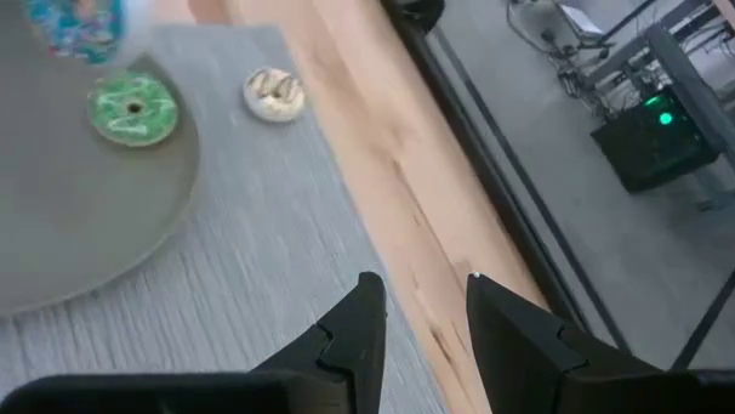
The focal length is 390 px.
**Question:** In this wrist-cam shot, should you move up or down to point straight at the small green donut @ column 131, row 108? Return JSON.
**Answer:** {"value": "up"}

